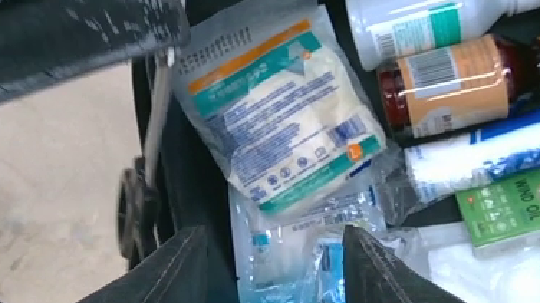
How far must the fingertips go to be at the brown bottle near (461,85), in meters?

approximately 0.170 meters

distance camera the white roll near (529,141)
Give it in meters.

approximately 0.277 meters

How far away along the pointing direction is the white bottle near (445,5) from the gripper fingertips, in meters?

approximately 0.164 meters

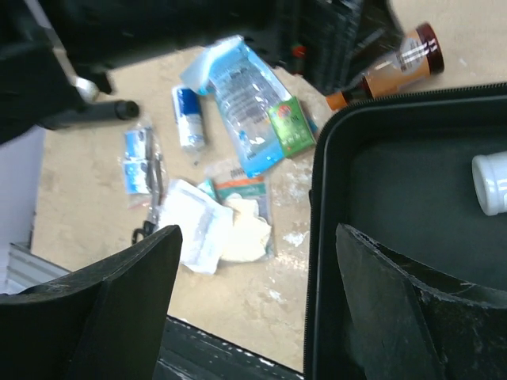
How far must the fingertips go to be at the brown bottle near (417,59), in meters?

approximately 0.206 meters

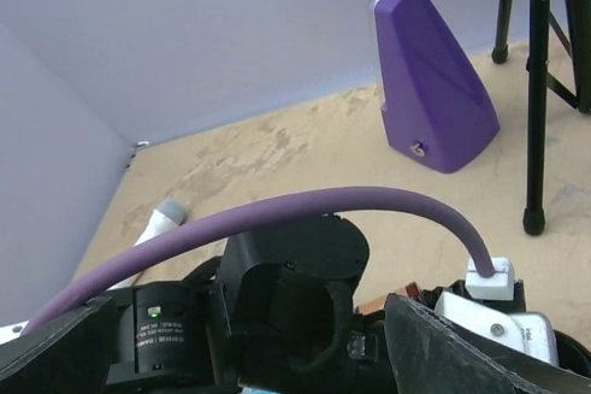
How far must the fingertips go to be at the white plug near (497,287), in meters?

approximately 0.134 meters

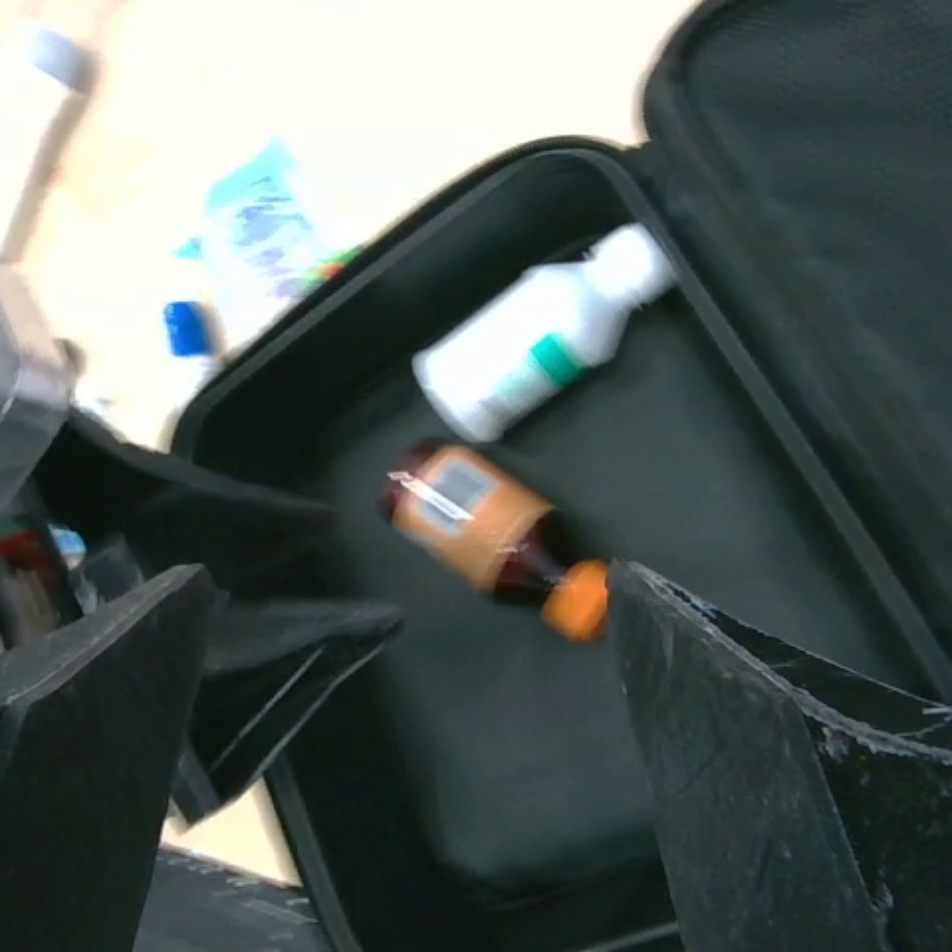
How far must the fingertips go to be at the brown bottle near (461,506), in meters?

approximately 0.157 meters

